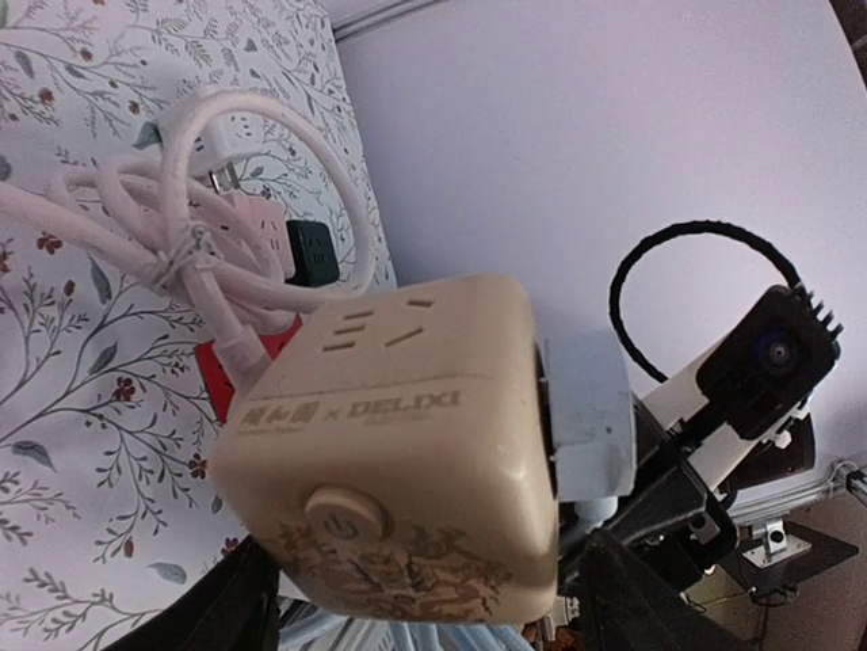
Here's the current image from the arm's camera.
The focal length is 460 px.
Q: Teleop check: in the wrist view, should I jog up or down to line up with the cream cube-shaped socket @ (393, 461), and how far, in mm?
A: Nudge it 44 millimetres up.
Q: how much do we shift the wrist sideways to center the fingers on the cream cube-shaped socket @ (393, 461)
Give it in mm.
A: About 5 millimetres left.
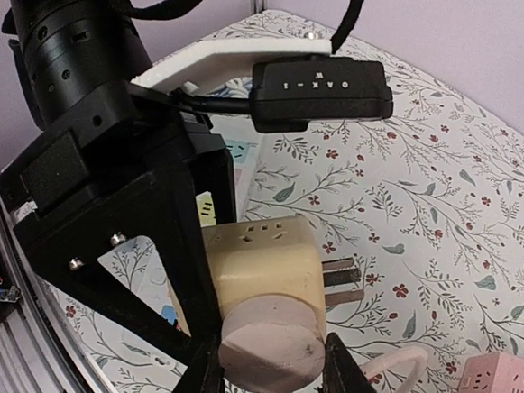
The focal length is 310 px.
Q: Teleop check: in the wrist view, should I jog up or down to line up with the plug @ (271, 345), and how far, in mm?
A: Nudge it 10 millimetres up.
